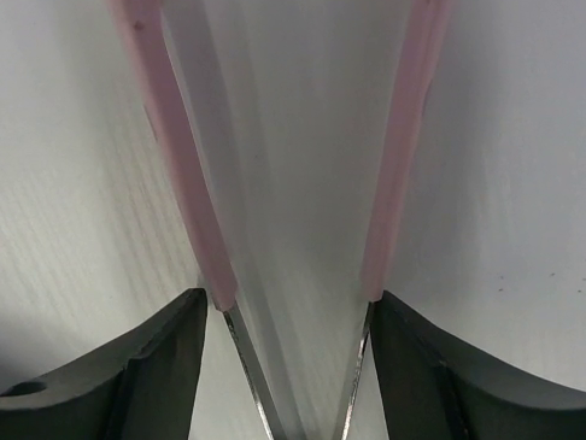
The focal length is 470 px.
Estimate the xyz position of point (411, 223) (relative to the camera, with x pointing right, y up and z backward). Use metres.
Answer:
(0.034, -0.001, -0.137)

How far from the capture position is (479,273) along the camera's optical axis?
5.59 inches

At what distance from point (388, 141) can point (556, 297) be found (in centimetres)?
7.3

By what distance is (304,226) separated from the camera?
0.138 m

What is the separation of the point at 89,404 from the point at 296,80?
0.296ft

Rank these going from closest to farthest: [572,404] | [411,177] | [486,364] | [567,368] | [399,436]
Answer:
1. [572,404]
2. [486,364]
3. [399,436]
4. [411,177]
5. [567,368]

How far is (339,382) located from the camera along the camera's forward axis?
15.9 centimetres

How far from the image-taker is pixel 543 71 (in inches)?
4.72

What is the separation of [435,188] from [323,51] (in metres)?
0.048

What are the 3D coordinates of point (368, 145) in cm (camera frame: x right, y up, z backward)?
(2.0, 2.0, -12.9)

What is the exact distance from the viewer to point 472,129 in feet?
0.414

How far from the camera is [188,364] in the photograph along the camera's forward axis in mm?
123

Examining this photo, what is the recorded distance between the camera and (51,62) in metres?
0.124

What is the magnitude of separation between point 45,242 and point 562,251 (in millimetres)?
156

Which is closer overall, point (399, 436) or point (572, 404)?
point (572, 404)

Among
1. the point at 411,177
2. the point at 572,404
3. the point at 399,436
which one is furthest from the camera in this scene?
the point at 411,177

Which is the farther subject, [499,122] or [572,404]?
[499,122]

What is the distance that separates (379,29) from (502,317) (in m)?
0.094

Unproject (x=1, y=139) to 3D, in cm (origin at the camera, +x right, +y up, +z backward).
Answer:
(-8.2, 2.3, -13.2)

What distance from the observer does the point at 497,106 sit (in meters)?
0.124

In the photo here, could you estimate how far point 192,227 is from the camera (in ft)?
0.447

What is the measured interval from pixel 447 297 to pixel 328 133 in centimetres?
6.3

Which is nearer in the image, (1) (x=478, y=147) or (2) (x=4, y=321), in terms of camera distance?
(1) (x=478, y=147)
